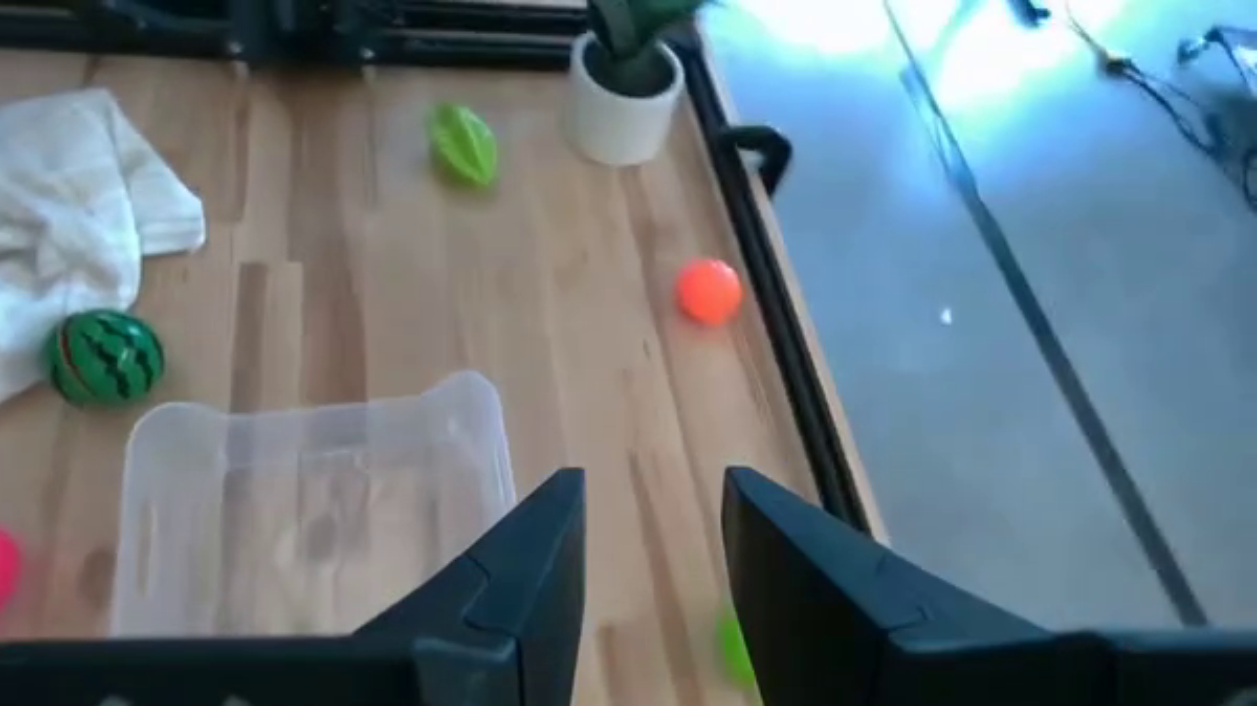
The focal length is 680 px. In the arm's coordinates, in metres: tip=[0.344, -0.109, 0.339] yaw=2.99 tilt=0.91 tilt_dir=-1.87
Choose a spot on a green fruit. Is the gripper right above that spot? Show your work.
Green fruit: at (105, 363)
Going straight down, the gripper lands at: (500, 701)
Error right in the image ≈ -0.254 m
Error up in the image ≈ 0.175 m
Image right, in the arm's axes = (cos(yaw), sin(yaw)) = (cos(2.99), sin(2.99)) = (-0.989, 0.151)
Image up, in the arm's axes = (-sin(yaw), cos(yaw)) = (-0.151, -0.989)
Move = error right × image right + error up × image up = -0.254 × (-0.989, 0.151) + 0.175 × (-0.151, -0.989) = (0.225, -0.211) m
New position = tip + move = (0.344, -0.109) + (0.225, -0.211) = (0.569, -0.320) m
Distance to move = √(0.225² + (-0.211)²) = 0.308 m
Lined up (within 0.02 m)? 0.308 ≥ 0.02, so no
